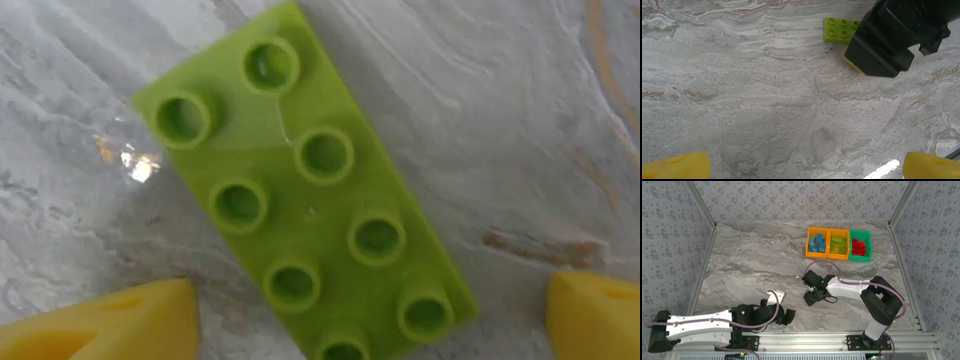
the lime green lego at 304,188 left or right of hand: left
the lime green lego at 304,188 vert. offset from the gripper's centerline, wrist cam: 2.7 cm up
